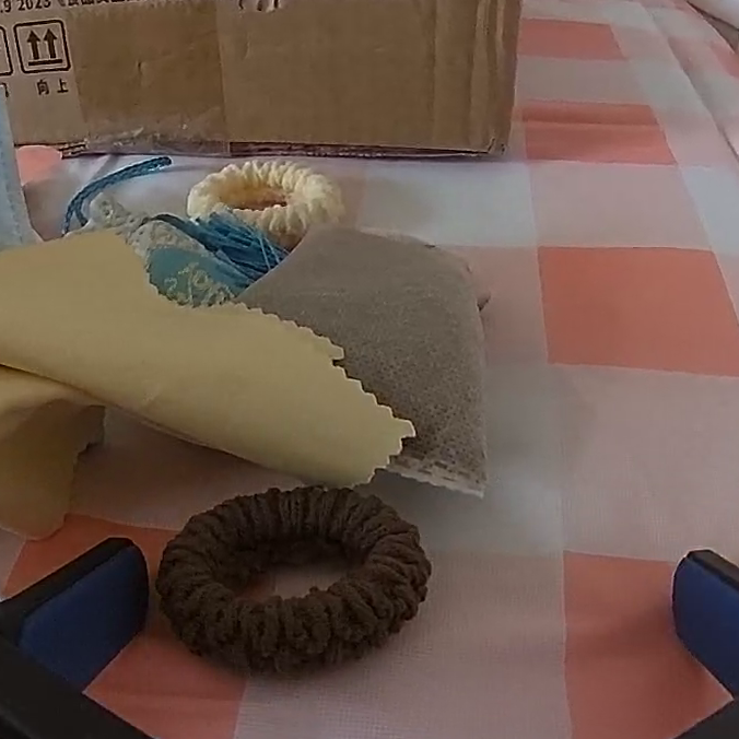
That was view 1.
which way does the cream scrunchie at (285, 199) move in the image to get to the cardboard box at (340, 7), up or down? up
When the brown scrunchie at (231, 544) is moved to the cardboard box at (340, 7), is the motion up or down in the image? up
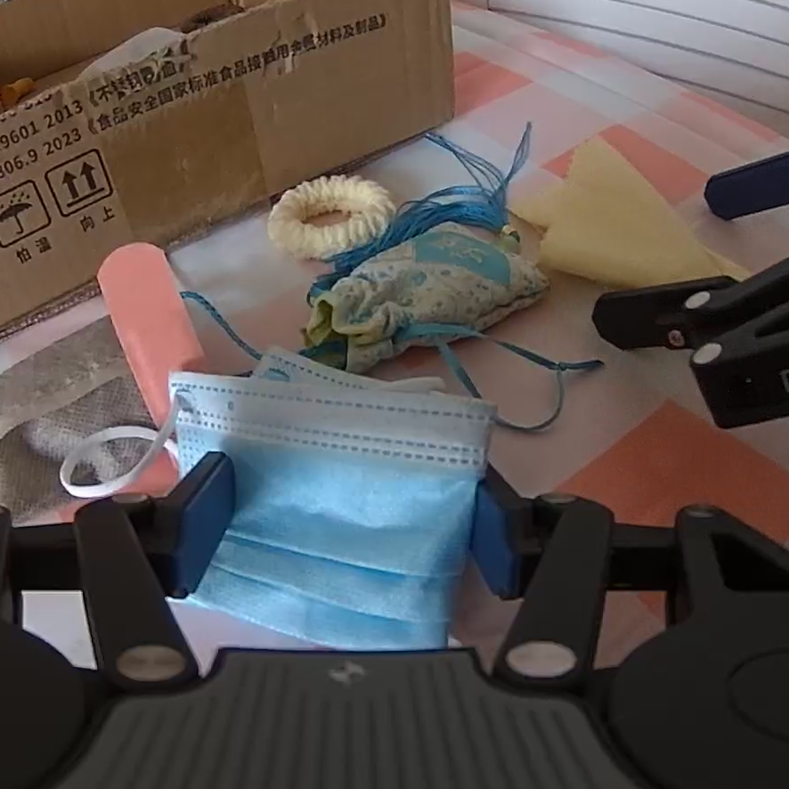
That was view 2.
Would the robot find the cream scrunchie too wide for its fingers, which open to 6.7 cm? no
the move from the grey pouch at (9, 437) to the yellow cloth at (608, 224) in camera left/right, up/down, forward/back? right by 18.0 cm, up by 6.4 cm and forward by 4.3 cm
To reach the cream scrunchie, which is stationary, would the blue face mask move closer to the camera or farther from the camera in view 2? farther
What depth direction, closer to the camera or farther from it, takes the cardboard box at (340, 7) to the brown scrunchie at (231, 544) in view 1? closer
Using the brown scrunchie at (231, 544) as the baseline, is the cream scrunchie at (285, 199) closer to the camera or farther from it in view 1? farther
